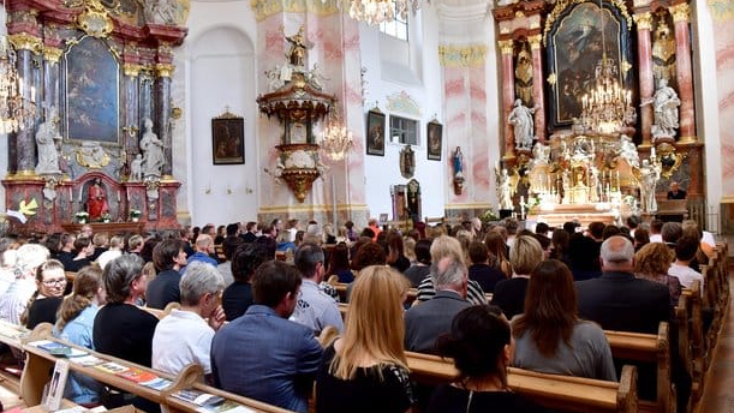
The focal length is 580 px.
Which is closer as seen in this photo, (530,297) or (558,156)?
(530,297)

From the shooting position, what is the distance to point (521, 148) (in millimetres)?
18893

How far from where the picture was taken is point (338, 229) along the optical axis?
49.2ft

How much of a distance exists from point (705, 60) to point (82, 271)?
17.0 metres

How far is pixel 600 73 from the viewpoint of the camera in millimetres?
15571

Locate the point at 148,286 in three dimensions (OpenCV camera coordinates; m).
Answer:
(-1.87, 0.68, 4.97)

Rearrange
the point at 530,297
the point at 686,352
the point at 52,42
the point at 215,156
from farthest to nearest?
the point at 215,156
the point at 52,42
the point at 686,352
the point at 530,297

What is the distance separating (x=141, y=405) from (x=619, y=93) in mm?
14731

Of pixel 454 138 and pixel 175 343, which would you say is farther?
pixel 454 138

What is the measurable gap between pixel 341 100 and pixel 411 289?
1114cm

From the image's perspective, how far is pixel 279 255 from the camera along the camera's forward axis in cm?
778

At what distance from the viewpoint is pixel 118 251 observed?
679 cm

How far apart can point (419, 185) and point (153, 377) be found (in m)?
15.6

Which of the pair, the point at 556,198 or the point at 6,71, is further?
the point at 556,198

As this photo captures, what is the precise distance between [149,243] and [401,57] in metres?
12.8

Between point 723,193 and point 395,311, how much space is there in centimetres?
1585

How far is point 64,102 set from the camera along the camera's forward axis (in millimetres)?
13955

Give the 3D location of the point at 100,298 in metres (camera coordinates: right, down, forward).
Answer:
(-1.76, 0.61, 3.83)

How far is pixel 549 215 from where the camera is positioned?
16.5 m

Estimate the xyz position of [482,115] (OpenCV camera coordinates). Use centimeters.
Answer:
(403, -317, 2020)

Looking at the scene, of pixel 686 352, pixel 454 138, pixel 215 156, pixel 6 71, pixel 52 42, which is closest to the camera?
pixel 686 352

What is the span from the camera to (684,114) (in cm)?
1627

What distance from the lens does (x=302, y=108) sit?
568 inches
